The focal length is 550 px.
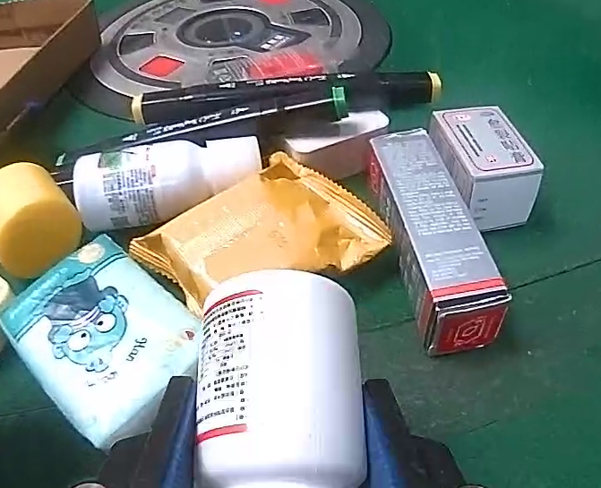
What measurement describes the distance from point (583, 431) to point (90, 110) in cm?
30.5

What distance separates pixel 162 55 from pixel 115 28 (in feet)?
0.243

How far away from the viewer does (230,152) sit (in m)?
0.230

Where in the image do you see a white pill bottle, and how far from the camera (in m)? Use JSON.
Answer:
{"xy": [279, 376], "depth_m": 0.106}

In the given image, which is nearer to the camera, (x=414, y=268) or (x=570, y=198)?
(x=414, y=268)

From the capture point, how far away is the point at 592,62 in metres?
0.340

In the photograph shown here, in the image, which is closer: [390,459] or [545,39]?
[390,459]

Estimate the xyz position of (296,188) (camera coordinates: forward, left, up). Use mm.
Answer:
(220, 1, 22)

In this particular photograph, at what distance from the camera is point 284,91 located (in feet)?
0.808

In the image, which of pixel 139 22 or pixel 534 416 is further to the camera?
pixel 139 22

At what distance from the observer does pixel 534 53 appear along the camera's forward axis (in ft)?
1.129

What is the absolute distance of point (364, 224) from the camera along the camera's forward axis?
0.214m

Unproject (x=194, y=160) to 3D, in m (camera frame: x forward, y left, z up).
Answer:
(0.228, 0.044, 0.035)

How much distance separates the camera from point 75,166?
226 mm

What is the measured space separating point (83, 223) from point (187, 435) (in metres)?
0.148

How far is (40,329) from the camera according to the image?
0.183 meters

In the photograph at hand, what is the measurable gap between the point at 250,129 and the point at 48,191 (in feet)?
0.300

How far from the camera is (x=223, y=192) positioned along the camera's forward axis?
8.43 inches
